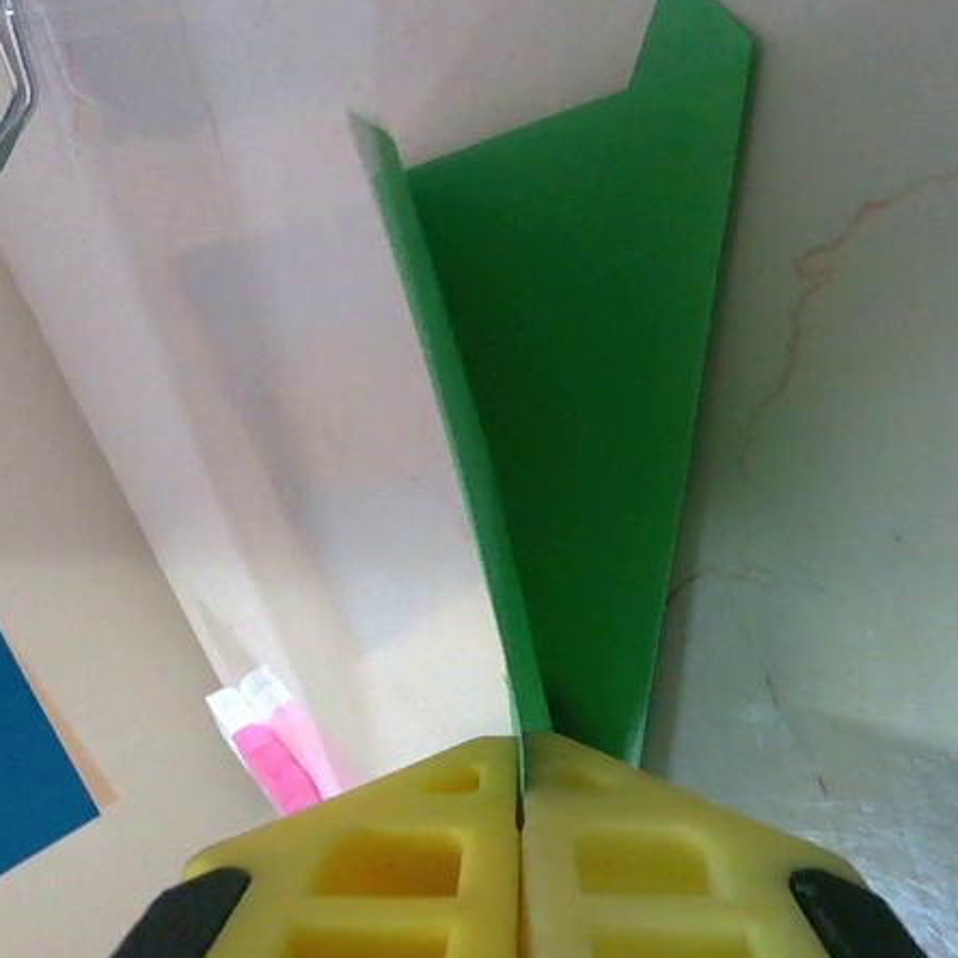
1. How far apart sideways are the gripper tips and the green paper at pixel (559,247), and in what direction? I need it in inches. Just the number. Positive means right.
+0.2
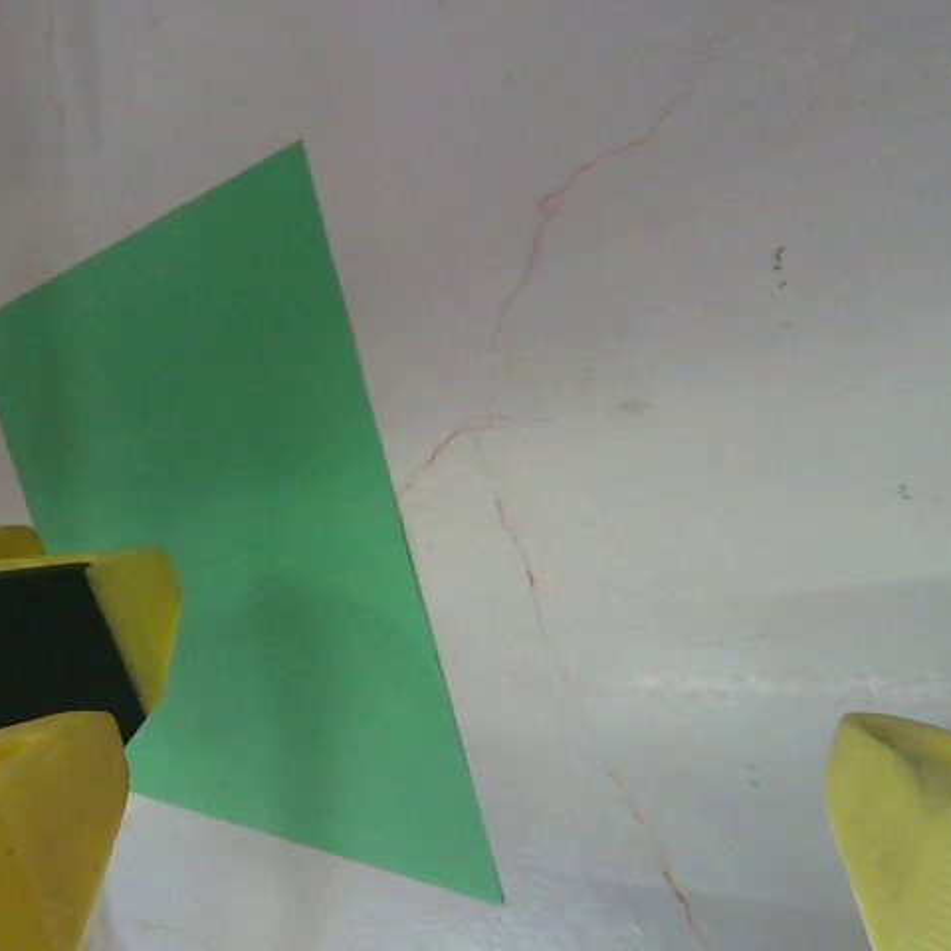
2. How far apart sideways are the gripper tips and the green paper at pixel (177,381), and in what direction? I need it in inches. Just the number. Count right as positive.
-3.4
